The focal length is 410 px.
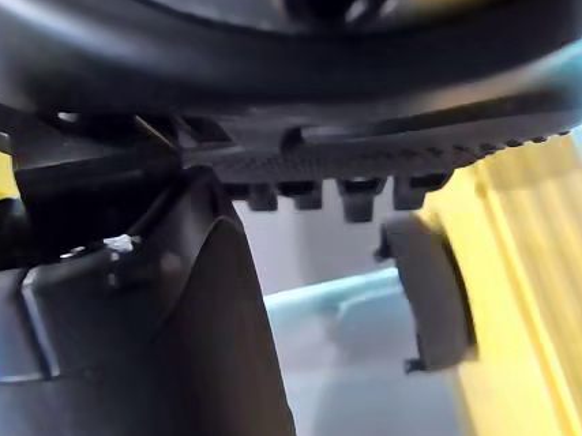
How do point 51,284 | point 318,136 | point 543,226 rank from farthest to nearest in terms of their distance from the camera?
point 543,226, point 318,136, point 51,284

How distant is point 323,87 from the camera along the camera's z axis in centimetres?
6.1

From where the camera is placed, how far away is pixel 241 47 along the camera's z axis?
5.8 centimetres

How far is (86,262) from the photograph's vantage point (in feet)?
0.17

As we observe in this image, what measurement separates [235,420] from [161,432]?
0.57 inches

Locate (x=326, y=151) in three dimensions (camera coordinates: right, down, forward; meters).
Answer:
(0.007, -0.014, 0.086)

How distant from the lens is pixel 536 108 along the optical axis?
0.07 metres

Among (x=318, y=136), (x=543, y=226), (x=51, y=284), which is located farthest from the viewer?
(x=543, y=226)

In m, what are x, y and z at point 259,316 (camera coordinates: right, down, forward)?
(-0.007, 0.021, 0.085)

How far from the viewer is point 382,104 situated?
0.203 ft

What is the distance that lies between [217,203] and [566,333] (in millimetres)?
148

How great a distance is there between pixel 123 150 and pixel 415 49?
4.8 cm

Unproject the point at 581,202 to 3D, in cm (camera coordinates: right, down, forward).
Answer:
(11.4, -0.6, 16.4)

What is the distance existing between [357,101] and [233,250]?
0.117 ft

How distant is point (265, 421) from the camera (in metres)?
0.08

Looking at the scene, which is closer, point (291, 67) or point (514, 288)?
point (291, 67)

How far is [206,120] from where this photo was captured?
0.07 metres

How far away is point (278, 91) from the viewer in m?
0.06

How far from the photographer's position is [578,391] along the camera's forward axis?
14.9cm

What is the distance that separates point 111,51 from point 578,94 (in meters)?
0.07

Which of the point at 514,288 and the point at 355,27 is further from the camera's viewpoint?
the point at 514,288

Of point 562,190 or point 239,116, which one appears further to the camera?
point 562,190

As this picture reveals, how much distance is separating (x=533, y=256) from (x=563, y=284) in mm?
14
